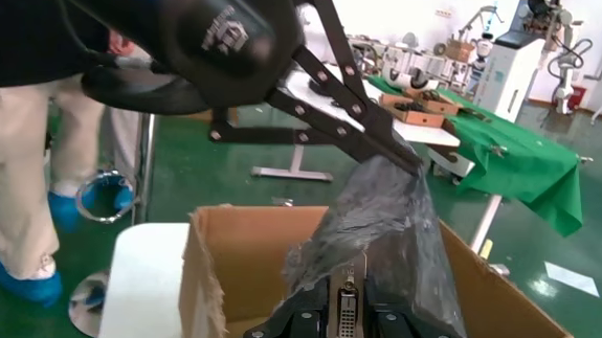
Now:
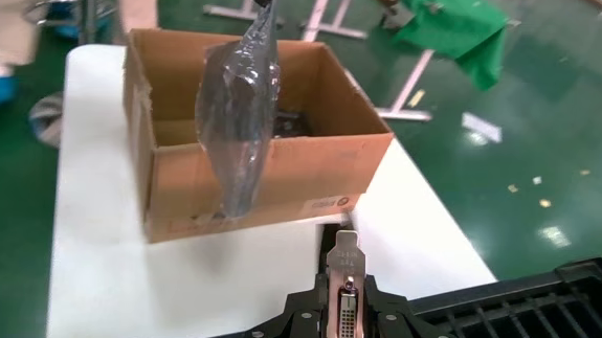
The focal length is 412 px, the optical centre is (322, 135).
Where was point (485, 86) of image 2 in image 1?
[568, 231]
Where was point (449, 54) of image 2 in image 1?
[521, 199]
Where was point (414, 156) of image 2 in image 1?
hidden
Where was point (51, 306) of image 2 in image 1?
out of view
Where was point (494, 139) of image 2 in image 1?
[591, 293]
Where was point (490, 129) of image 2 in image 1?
[581, 280]
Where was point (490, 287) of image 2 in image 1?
out of view
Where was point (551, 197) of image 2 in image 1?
out of view
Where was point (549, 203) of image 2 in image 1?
out of view
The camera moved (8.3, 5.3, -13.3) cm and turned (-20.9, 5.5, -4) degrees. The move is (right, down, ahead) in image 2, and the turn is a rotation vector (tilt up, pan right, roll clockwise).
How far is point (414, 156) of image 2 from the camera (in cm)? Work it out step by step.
In image 1: hidden, so can't triangulate
Depth by eye: about 215.0 cm
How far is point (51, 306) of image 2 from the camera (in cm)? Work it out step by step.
In image 1: out of view, so can't triangulate
Depth by eye: about 42.3 cm
